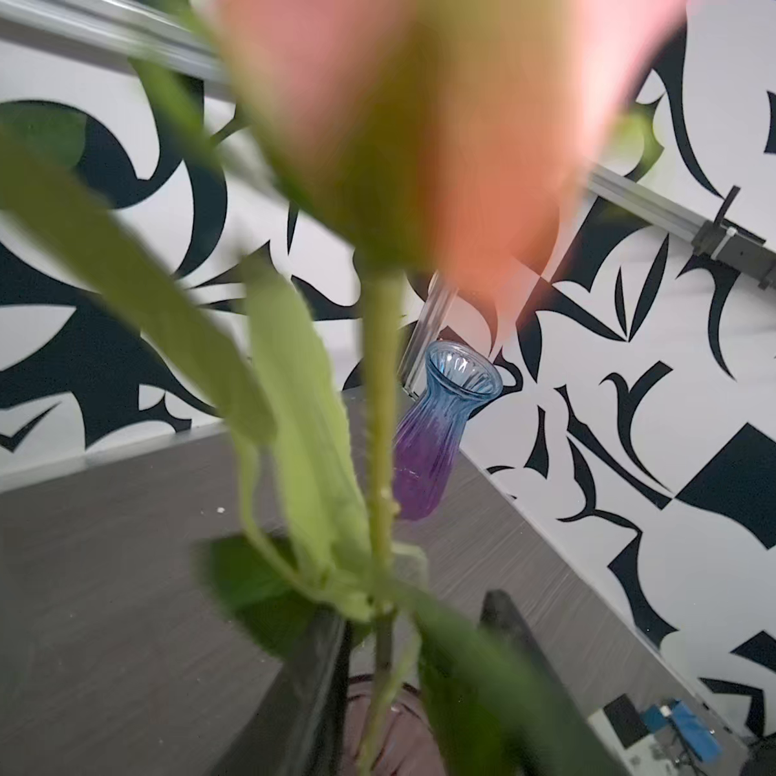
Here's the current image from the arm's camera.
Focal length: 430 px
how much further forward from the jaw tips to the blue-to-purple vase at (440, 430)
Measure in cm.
approx. 38.8 centimetres
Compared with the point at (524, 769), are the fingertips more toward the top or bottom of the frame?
top
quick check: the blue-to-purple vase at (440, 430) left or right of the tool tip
right
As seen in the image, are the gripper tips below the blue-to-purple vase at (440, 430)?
yes
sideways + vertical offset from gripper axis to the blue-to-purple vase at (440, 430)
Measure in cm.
right: 4.1 centimetres; down: 21.4 centimetres
